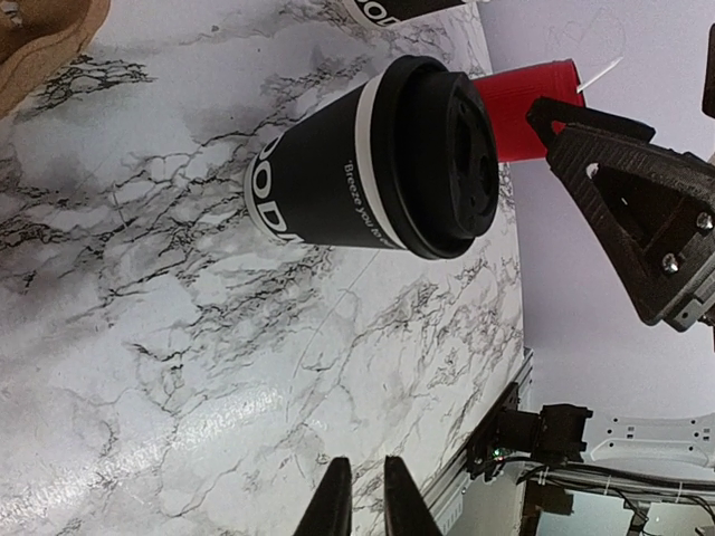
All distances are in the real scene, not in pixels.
measured distance point [35, 285] to point [244, 260] - 4.5 inches.
point [343, 327] vs point [35, 285] farther - Point [343, 327].
Euclidean point [165, 105]–point [220, 222] - 2.8 inches.
distance camera to point [561, 474] - 25.6 inches.
spatial distance point [343, 327] to point [68, 458] - 7.7 inches.
point [244, 260] range from camera - 8.1 inches.
camera-to-point [220, 222] distance - 7.6 inches.
measured depth of point [68, 458] - 4.8 inches.
